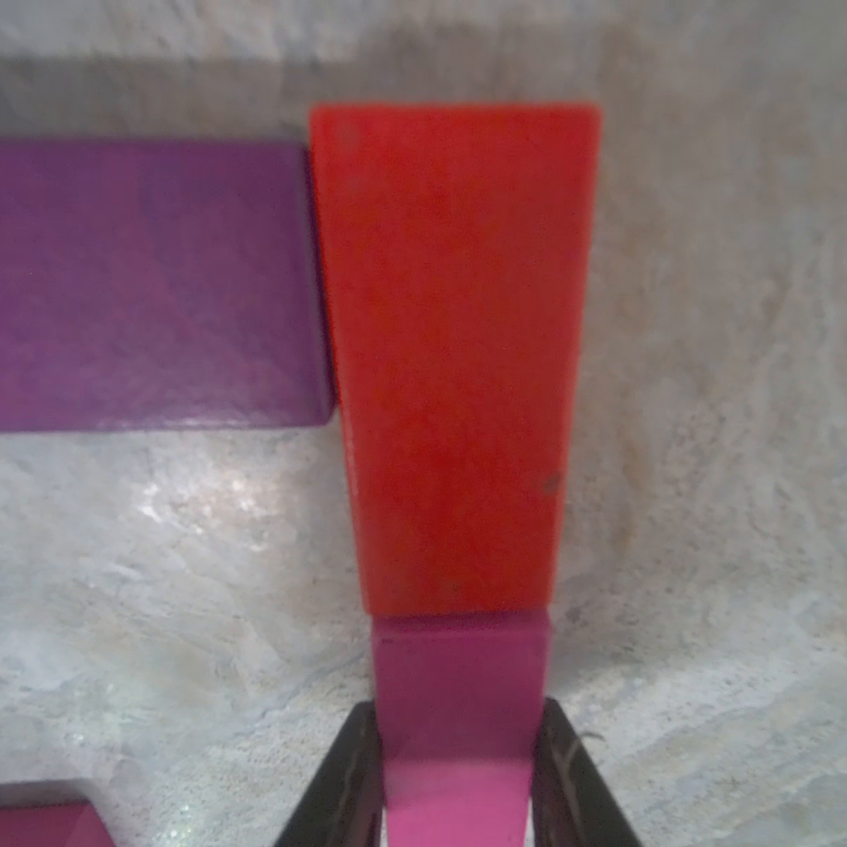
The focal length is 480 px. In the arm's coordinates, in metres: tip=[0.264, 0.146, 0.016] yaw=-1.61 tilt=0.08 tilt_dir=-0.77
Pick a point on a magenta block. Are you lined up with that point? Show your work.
Magenta block: at (459, 660)
Where the gripper would land: (458, 715)
Gap right in the image ≈ -0.001 m
Gap up in the image ≈ 0.025 m
Image right, in the arm's axes = (cos(yaw), sin(yaw)) = (cos(-1.61), sin(-1.61)) = (-0.039, -0.999)
Image up, in the arm's axes = (-sin(yaw), cos(yaw)) = (0.999, -0.039)
Move = gap right × image right + gap up × image up = -0.001 × (-0.039, -0.999) + 0.025 × (0.999, -0.039) = (0.025, 0.000) m
New position = tip + move = (0.264, 0.146) + (0.025, 0.000) = (0.289, 0.146) m
Distance to move = √(0.025² + 0.000²) = 0.025 m
Lined up (within 0.02 m)? 0.025 ≥ 0.02, so no
